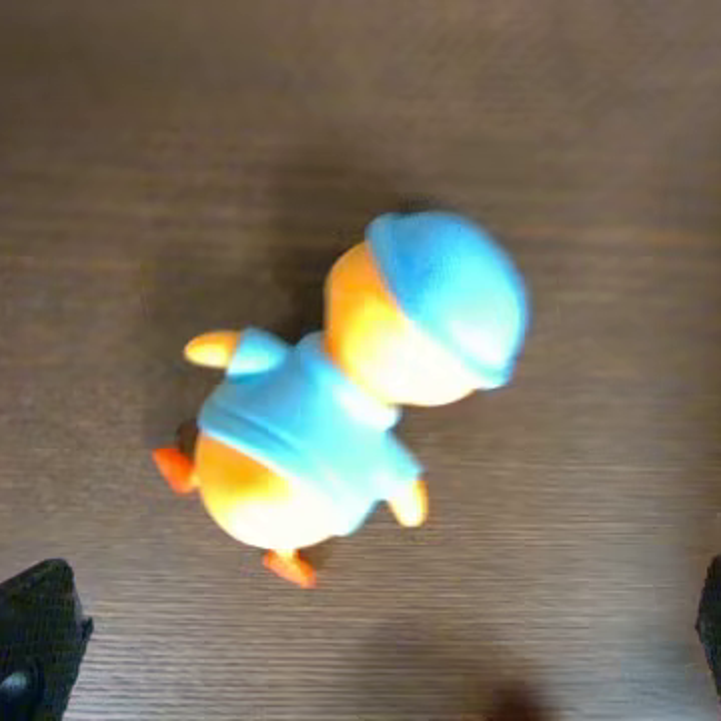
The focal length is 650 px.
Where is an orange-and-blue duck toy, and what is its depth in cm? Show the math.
Position in the image: (301, 461)
Edge pixels: (203, 499), (524, 288)
Apparent size = √((524 - 203)² + (499 - 288)²) = 384 px
True size ≈ 9.8 cm
Distance from the camera = focal length × true size / apparent size = 650 × 9.8 / 384 = 16.6 cm
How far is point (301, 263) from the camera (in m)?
0.210
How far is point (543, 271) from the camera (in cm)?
20.8
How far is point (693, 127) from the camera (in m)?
0.205
